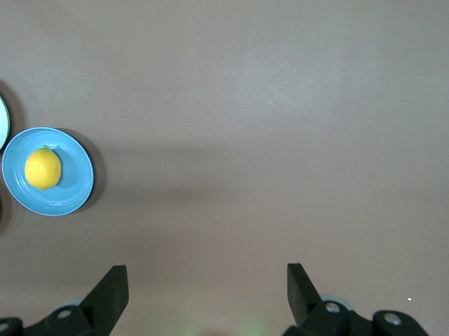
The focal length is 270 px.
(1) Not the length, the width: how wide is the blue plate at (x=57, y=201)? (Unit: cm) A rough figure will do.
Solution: 20cm
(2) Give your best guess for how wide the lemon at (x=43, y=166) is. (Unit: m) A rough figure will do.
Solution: 0.07m
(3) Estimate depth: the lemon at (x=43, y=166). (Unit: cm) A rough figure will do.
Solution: 55cm
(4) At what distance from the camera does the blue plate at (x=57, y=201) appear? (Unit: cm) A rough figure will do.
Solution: 61cm
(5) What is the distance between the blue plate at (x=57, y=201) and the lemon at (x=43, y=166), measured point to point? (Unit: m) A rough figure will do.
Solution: 0.11m
